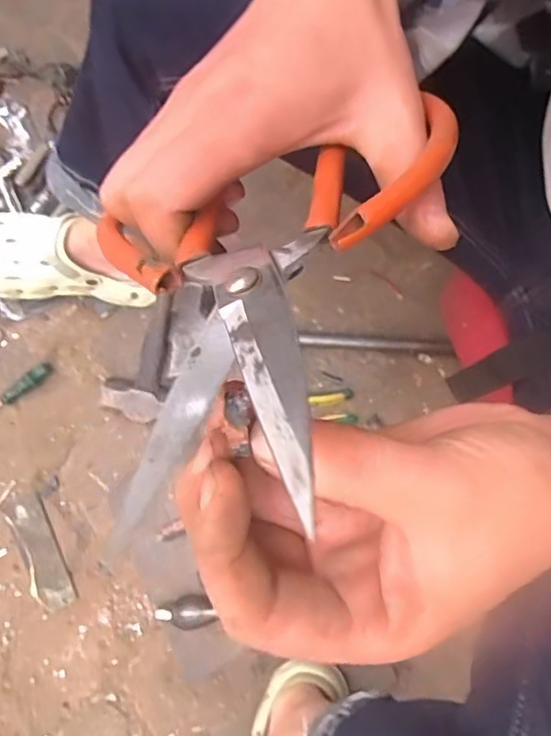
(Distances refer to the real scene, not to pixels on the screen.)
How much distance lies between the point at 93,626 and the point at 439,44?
691 millimetres

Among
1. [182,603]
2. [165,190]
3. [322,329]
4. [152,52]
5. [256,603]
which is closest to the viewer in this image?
[256,603]

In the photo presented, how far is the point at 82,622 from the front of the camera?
71.6 cm

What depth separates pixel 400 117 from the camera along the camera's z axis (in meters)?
0.20

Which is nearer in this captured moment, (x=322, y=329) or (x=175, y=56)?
(x=175, y=56)

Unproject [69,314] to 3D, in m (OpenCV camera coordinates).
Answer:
(-0.264, -0.075, 0.790)

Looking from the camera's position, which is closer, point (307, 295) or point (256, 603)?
point (256, 603)

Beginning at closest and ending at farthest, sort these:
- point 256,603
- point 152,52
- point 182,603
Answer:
point 256,603 → point 152,52 → point 182,603

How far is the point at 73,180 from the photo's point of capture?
1.975 ft

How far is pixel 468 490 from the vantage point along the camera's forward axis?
160 millimetres

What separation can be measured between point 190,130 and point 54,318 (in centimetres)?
64.2

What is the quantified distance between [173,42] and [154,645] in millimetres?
630

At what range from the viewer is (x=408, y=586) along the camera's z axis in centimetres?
16.9

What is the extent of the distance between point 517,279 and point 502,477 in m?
0.32

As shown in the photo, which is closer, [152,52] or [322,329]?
[152,52]

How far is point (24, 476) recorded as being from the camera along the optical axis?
0.75 meters

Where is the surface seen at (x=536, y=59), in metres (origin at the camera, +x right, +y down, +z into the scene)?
(0.196, -0.232, 0.398)

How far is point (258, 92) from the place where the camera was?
193 millimetres

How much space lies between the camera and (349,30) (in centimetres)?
20.3

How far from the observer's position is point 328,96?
198mm

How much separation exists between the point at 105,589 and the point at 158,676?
0.11 m

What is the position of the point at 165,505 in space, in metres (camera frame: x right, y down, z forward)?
(-0.119, 0.149, 0.685)

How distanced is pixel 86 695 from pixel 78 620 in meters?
0.08
